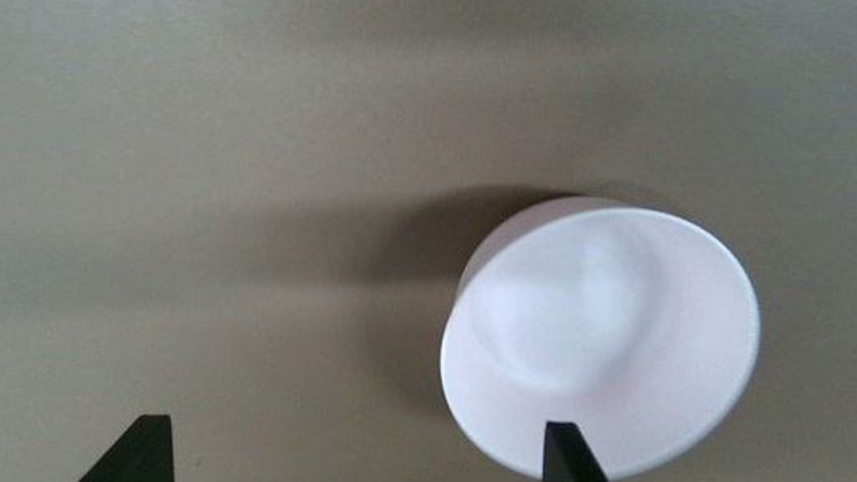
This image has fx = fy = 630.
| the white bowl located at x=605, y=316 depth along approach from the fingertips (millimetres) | 110 |
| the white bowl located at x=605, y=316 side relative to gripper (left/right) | right |
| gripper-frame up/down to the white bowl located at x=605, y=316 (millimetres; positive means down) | -10 |
